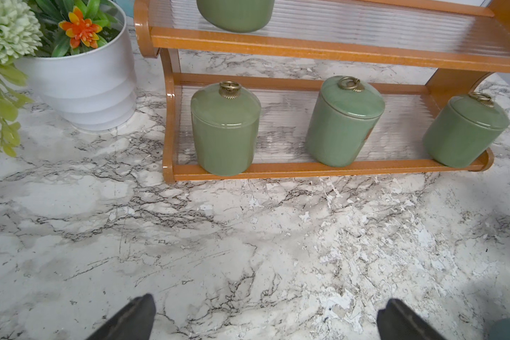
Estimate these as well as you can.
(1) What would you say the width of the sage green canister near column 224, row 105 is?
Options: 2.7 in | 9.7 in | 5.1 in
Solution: 2.7 in
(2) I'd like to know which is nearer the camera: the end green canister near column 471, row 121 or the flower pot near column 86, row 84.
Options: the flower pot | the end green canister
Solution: the flower pot
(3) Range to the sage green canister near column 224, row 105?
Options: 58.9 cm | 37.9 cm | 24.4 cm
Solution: 24.4 cm
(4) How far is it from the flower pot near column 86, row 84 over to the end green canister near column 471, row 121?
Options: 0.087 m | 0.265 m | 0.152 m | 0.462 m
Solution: 0.462 m
